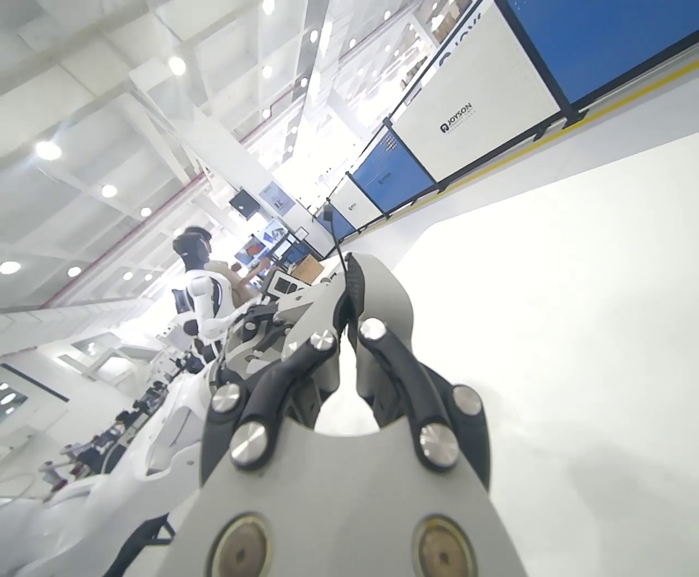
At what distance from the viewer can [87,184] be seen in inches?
191.65

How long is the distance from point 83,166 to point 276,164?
3.886m

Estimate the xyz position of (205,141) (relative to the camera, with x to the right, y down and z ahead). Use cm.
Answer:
(-279.2, -250.4, 454.8)

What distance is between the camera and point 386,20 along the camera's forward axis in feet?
20.482

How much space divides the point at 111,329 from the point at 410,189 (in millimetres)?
8390

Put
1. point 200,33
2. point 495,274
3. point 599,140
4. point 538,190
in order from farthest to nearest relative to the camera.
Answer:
point 200,33
point 599,140
point 538,190
point 495,274

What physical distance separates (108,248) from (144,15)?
5156 mm

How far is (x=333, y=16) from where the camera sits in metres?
5.397

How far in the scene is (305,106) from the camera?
6.488m

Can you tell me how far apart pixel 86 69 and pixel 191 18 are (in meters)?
1.821

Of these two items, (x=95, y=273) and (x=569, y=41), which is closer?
(x=569, y=41)

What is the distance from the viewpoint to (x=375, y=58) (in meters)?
6.313

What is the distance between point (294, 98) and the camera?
258.10 inches

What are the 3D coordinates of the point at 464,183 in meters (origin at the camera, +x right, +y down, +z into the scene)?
(1.175, -0.982, 2.629)

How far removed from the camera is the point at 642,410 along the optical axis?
16.8 cm

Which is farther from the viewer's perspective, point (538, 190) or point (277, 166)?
point (277, 166)

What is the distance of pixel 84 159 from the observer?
4.575 metres

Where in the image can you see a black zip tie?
(334, 236)
